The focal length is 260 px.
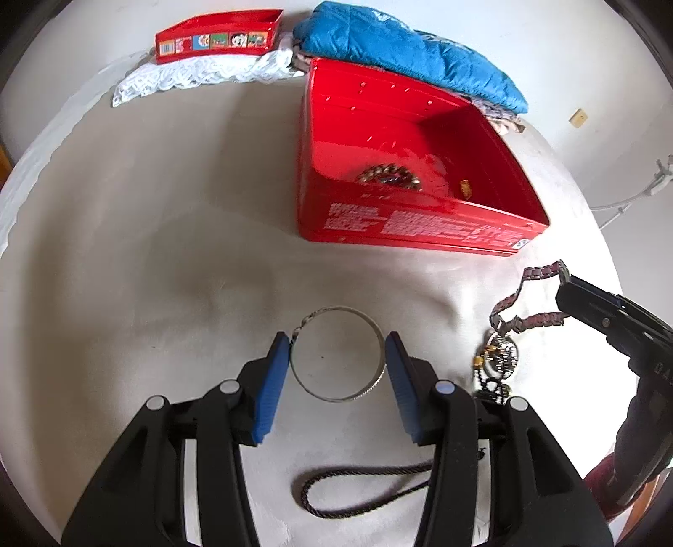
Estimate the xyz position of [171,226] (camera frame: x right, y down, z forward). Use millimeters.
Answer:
(-135, -41, 177)

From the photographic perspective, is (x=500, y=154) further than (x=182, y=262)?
Yes

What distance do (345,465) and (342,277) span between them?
0.137 metres

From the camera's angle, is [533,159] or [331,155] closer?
[331,155]

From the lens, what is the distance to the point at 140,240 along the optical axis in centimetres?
16.5

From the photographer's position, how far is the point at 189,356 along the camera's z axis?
14.5 cm

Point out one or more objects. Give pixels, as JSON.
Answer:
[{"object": "dark cord", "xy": [356, 487]}, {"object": "bangle", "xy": [337, 352]}]

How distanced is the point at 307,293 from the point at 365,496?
15.5cm

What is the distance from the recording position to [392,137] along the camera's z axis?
293mm

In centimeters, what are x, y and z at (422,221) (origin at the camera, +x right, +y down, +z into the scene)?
(6.4, -4.1, 18.4)

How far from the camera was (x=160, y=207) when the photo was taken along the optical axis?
180 mm

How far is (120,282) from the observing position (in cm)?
14.8

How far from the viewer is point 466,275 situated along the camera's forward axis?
0.224 meters

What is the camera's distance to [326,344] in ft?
0.560

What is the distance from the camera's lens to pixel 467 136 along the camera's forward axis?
31.1cm

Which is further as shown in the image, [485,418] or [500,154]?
[500,154]

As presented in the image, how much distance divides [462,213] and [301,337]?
148mm

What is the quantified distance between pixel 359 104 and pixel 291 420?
14.48 inches
